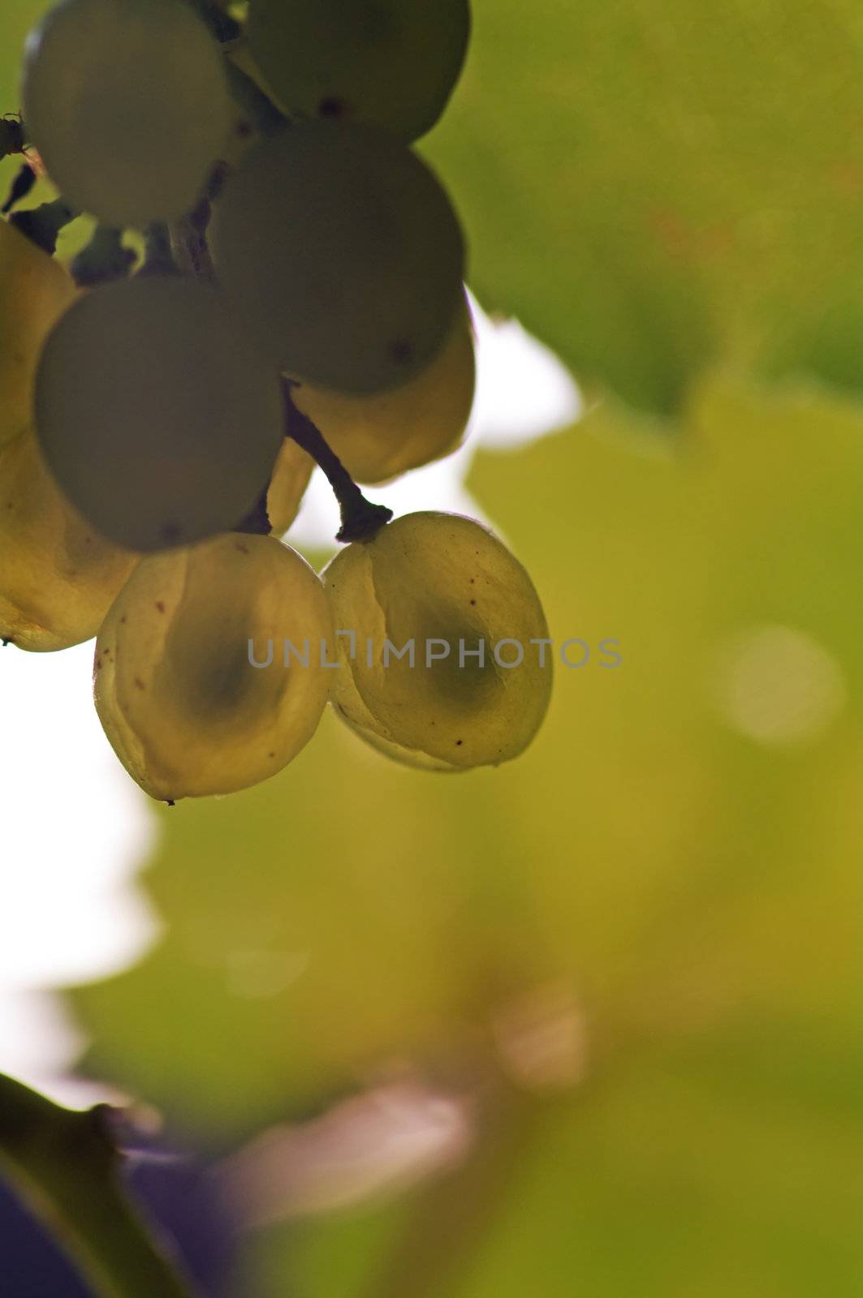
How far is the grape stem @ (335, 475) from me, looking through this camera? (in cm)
12.0 cm
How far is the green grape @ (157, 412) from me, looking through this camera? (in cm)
10.4 cm
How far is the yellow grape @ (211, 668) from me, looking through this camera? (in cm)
11.3 cm
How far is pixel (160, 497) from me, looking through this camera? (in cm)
10.5 cm
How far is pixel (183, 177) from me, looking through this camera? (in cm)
10.7 cm
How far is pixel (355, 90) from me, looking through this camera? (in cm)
11.0 cm
